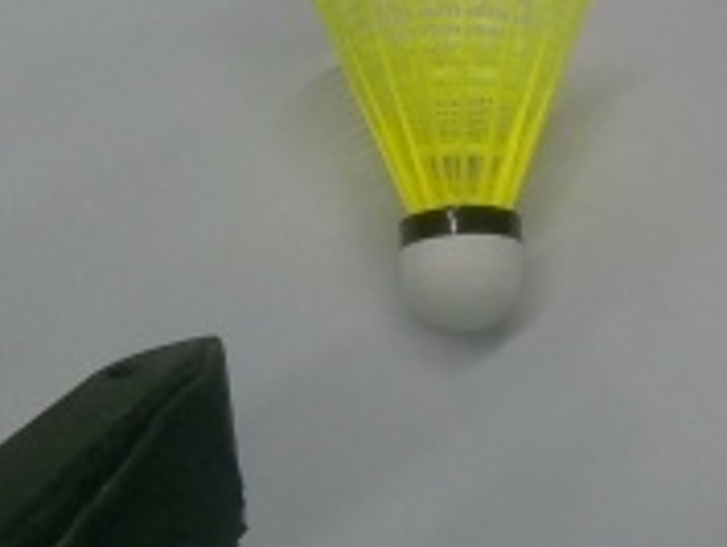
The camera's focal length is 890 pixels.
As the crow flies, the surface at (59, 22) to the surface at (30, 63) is 0.5 in.
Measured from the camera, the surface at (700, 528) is 7.2 in away.
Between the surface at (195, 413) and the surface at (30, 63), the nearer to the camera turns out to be the surface at (195, 413).
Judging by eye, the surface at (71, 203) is 8.5 in from the camera.
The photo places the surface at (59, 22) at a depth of 9.4 in.
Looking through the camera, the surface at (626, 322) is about 8.0 in away.
